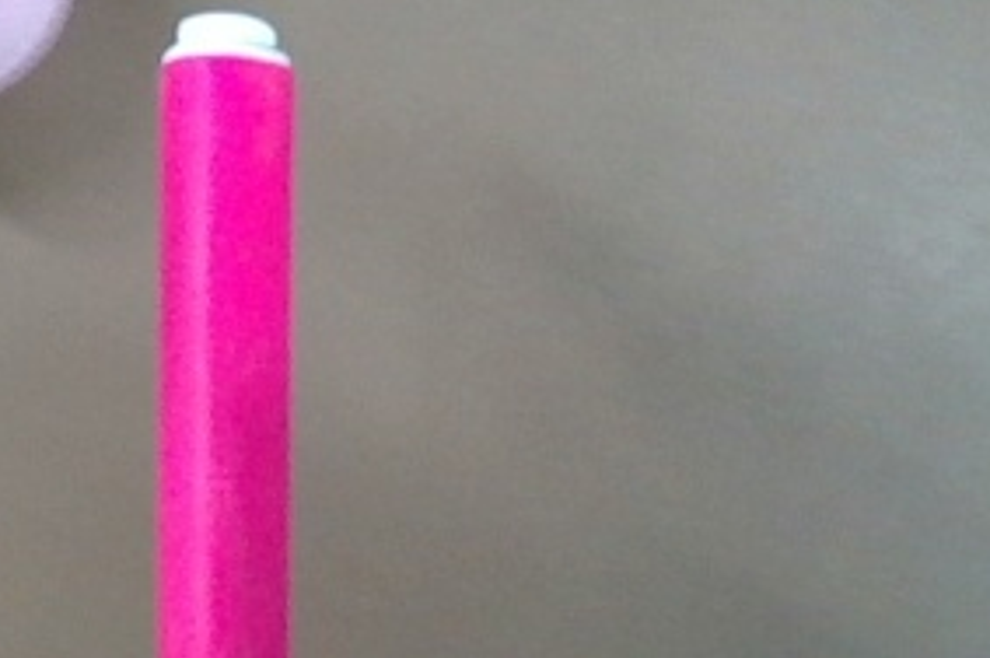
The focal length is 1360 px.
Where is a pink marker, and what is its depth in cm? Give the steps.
Pixel: (229, 78)
Endpoints: (162, 449), (288, 450)
Apparent size = sqrt((288 - 162)^2 + (450 - 449)^2) = 126 px
Real size: about 1.4 cm
Depth = focal length * real size / apparent size = 1360 * 1.4 / 126 = 15.1 cm
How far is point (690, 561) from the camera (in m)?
0.385
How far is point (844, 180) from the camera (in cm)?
35.4
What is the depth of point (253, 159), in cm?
14.8
